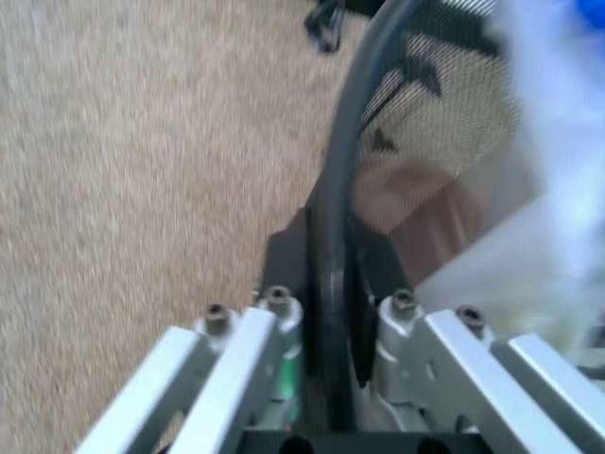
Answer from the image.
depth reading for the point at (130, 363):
290 mm
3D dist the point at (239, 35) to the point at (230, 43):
16 mm
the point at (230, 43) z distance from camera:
388 mm
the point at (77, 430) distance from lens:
269 mm
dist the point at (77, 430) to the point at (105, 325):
69 mm
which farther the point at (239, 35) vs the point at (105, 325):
the point at (239, 35)
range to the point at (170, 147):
339 mm
